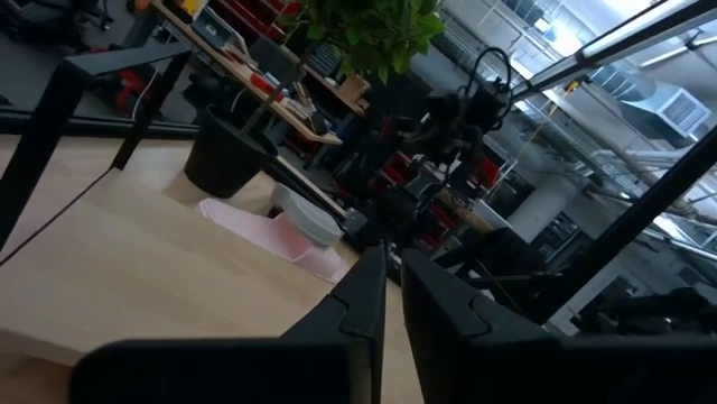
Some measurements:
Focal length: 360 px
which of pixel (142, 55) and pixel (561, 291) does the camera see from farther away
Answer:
pixel (561, 291)
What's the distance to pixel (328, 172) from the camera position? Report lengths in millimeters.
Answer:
approx. 4768 millimeters
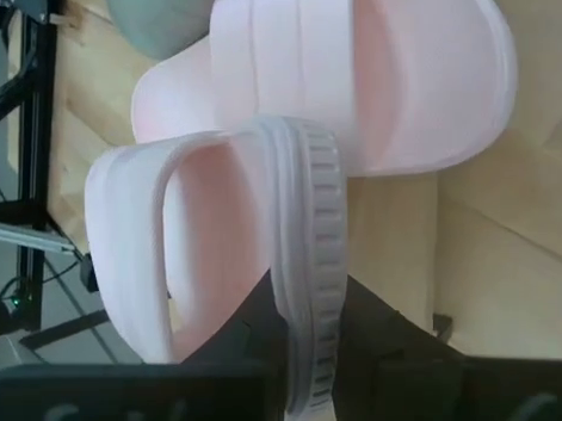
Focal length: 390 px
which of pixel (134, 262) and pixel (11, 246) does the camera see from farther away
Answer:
pixel (11, 246)
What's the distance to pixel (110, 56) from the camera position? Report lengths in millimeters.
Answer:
approx. 445 millimeters
